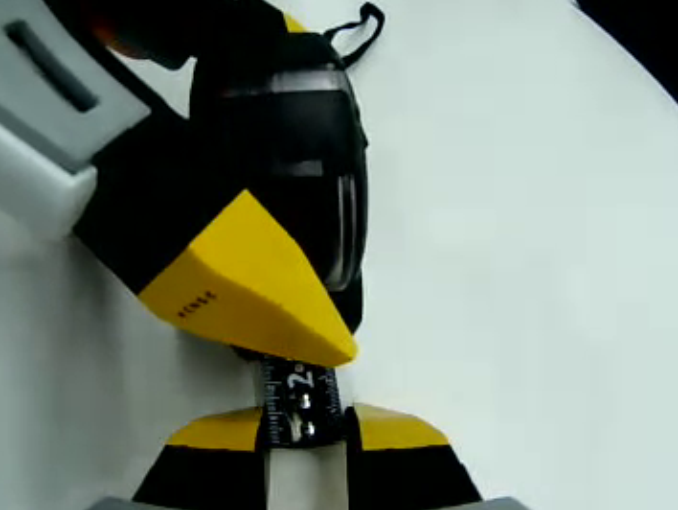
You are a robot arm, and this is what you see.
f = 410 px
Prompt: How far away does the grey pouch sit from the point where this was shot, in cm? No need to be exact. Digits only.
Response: not in frame

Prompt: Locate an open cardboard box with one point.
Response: not visible

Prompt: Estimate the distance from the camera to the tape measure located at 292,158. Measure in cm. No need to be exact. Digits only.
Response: 9

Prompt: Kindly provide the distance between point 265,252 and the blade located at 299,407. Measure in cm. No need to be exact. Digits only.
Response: 6

